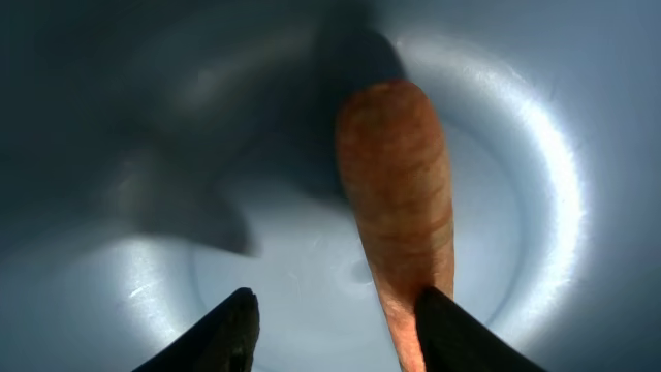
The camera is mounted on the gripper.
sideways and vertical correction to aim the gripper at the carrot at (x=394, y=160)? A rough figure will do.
0.01m to the right and 0.04m up.

